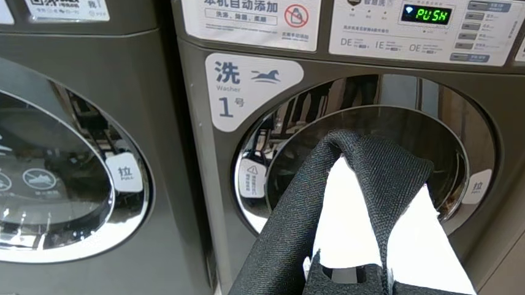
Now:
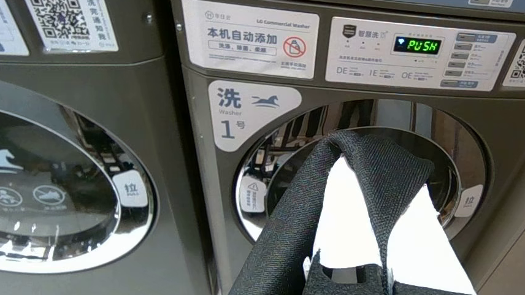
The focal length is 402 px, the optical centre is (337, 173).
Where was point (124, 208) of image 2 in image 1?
[118, 193]
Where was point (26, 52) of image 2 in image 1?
[11, 20]
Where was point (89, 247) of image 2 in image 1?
[82, 236]
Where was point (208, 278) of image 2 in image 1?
[206, 270]
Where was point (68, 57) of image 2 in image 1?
[56, 27]
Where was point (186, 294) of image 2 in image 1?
[183, 287]
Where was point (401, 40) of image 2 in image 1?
[409, 8]
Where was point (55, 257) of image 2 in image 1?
[46, 246]
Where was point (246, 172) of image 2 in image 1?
[246, 156]
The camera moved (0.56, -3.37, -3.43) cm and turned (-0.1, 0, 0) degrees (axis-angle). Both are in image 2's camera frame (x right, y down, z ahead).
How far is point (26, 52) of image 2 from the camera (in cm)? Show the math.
In image 1: (11, 20)
Lens distortion: small
Without the rotation = (11, 20) rotated by (0.1, 0, 0) degrees = (11, 19)
Shift in y = 19 - 52 = -33 px
Pixels from centre = 19 - 173 = -154 px
Depth = (focal length · move down - pixels from centre · move ahead) / shift = (402 · (-3.37) - (-154) · (-3.43)) / (-33) = (-1354.74 - 528.22) / (-33) = -1882.96 / (-33) = 57.1 cm
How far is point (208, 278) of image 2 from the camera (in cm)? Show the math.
In image 1: (206, 270)
Lens distortion: small
Without the rotation = (206, 270) rotated by (0.1, 0, 0) degrees = (206, 269)
Shift in y = 269 - 278 = -9 px, too small to triangulate
Depth ≈ 113.7 cm
